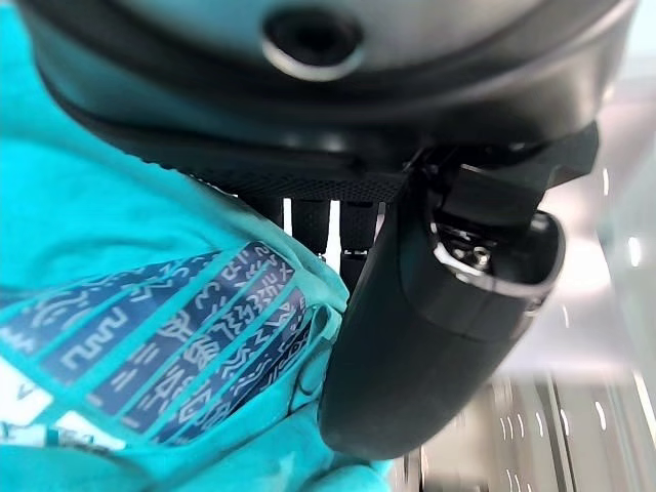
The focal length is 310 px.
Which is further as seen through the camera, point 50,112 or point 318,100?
point 50,112

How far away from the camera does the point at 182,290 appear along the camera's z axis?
81 millimetres

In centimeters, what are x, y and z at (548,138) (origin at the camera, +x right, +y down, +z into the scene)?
(3.7, -2.1, 5.6)

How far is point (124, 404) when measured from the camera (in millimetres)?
71

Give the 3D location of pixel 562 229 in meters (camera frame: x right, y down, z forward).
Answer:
(0.047, -0.006, 0.067)

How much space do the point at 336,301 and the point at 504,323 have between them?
0.064 metres

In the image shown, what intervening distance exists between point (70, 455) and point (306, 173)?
0.267ft

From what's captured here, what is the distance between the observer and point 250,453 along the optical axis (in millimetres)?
87

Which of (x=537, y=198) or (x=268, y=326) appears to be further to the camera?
(x=268, y=326)

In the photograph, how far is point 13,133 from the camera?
0.073m

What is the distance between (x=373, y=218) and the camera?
5.07 inches

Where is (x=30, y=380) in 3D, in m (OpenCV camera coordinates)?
(-0.065, 0.026, 0.064)

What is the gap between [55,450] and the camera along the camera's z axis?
66mm

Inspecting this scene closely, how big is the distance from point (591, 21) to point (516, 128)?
16mm

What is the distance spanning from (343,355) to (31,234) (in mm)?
80

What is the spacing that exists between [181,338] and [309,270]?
48 mm

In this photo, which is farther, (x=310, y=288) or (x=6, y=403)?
(x=310, y=288)

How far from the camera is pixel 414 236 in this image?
0.059 metres

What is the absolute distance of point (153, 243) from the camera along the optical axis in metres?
0.085

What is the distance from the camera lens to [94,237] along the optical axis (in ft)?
0.262
